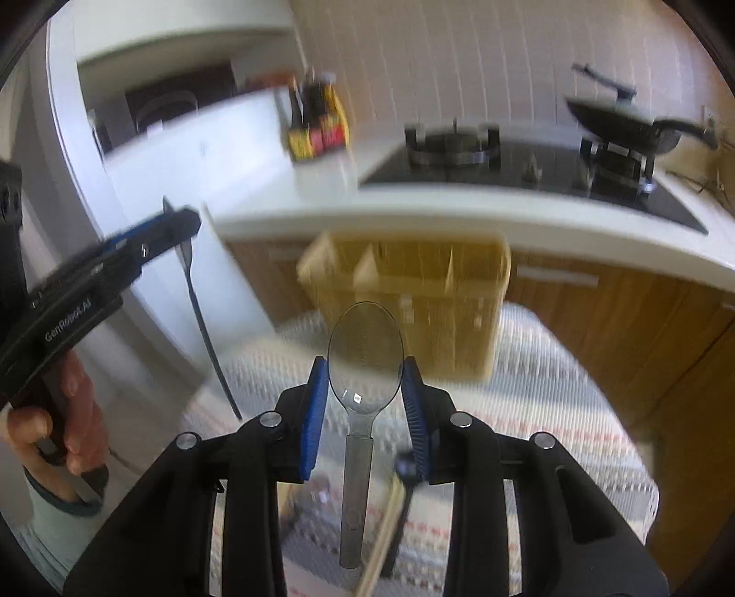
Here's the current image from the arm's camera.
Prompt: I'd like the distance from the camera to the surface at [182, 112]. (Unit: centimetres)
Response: 58.6 centimetres.

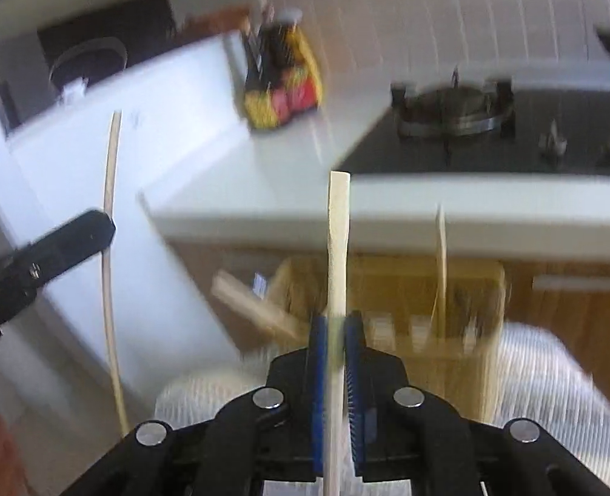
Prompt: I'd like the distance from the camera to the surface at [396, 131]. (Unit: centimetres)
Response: 60.1 centimetres.

